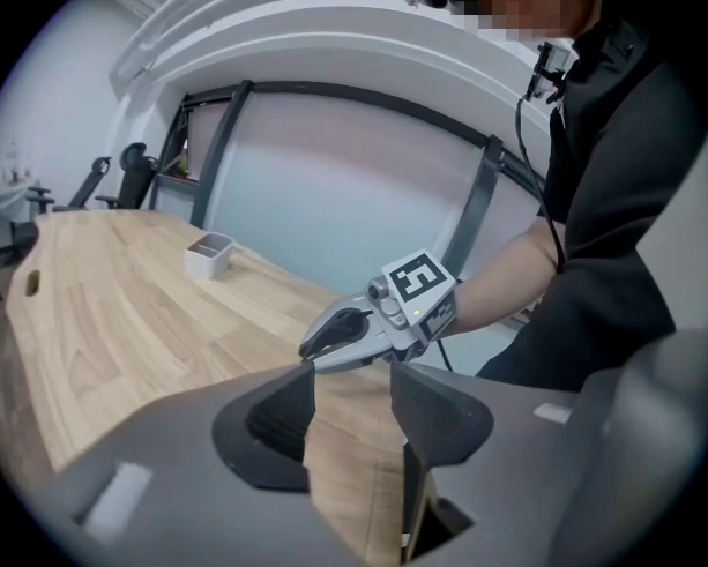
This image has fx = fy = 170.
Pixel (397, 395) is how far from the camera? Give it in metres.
0.090 m
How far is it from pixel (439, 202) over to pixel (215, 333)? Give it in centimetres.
107.3 cm
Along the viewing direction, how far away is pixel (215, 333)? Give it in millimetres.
250 mm
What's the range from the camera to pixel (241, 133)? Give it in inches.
35.0 in
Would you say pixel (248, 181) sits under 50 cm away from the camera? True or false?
False
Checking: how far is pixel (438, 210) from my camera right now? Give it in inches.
33.9 in
